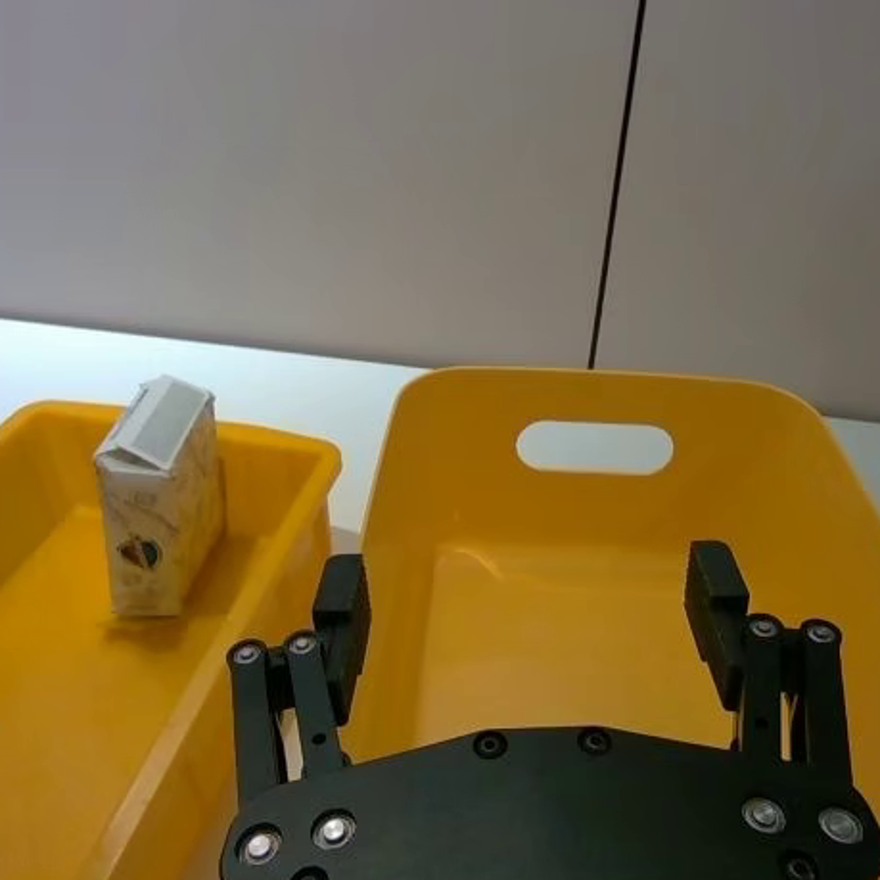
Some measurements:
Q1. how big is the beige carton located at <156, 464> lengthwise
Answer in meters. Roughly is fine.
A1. 0.11 meters

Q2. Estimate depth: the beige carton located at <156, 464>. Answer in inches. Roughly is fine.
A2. 12 inches

